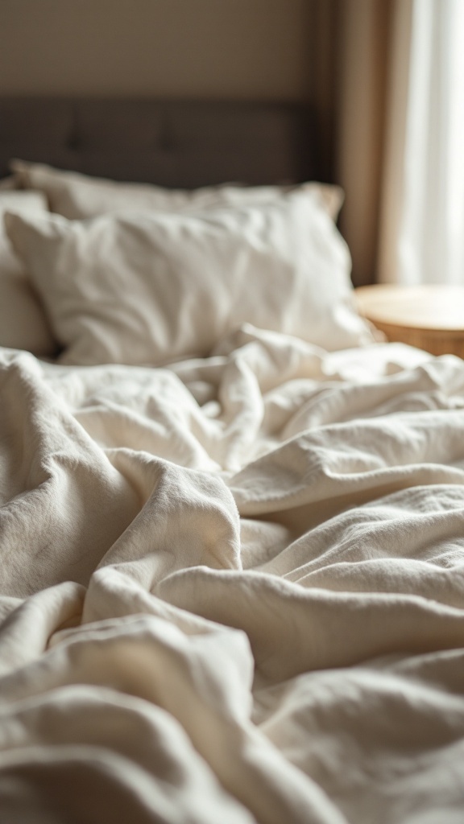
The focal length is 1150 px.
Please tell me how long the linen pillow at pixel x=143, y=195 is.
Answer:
roughly 0.660 m
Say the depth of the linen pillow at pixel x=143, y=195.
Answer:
roughly 2.376 m
